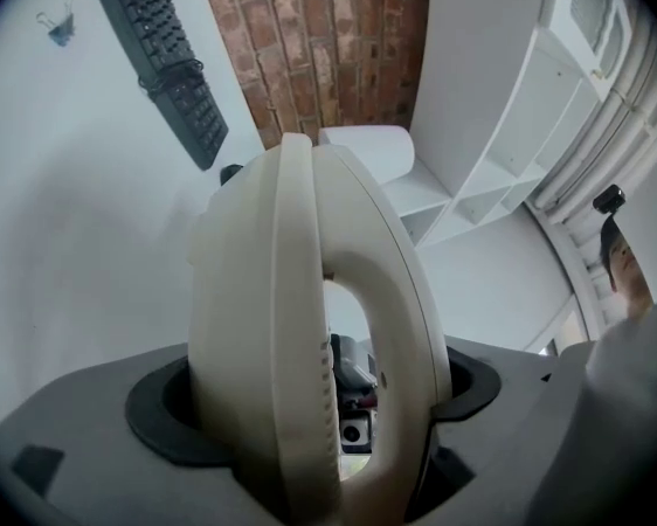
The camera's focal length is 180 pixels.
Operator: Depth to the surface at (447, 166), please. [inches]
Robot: 14.5 in
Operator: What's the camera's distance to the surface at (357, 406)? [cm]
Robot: 17.2 cm
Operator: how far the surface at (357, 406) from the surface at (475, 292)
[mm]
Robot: 856 mm
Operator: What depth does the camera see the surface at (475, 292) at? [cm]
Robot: 71.1 cm
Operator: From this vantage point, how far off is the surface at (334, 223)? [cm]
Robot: 7.8 cm
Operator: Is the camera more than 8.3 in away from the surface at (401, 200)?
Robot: yes
